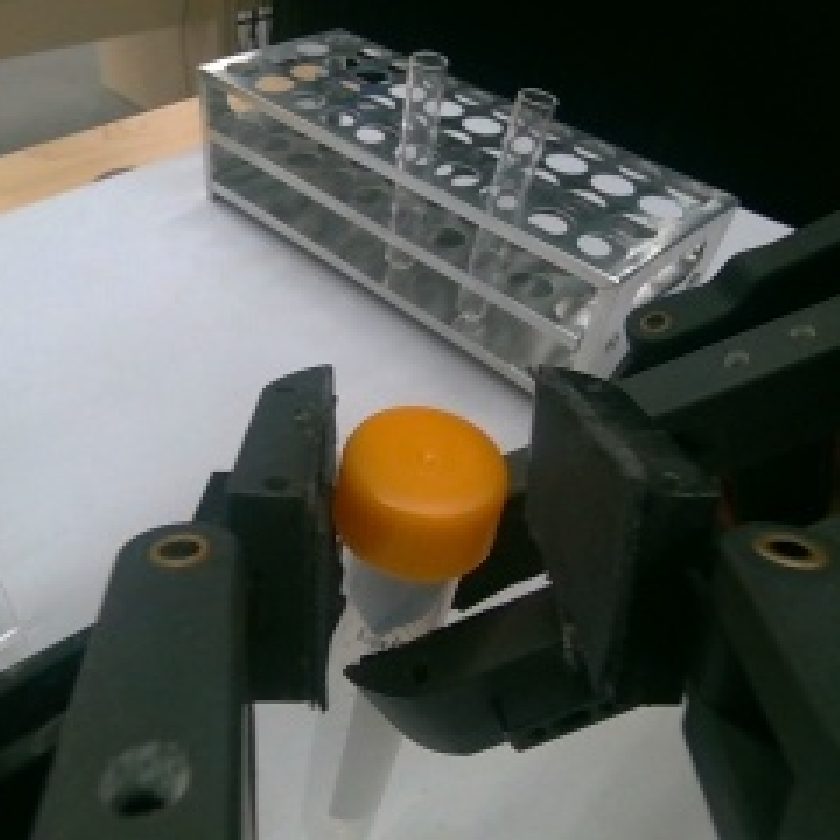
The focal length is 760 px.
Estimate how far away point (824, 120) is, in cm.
80.3
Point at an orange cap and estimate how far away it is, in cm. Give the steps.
Location: (421, 481)
Endpoints: (394, 576), (442, 415)
Apparent span = sqrt((442 - 394)**2 + (576 - 415)**2) = 168 px
Actual span ~ 2.2 cm
Distance from the camera = focal length * actual span / apparent span = 760 * 2.2 / 168 = 10.0 cm
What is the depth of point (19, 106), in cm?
205.7
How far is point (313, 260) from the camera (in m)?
0.39
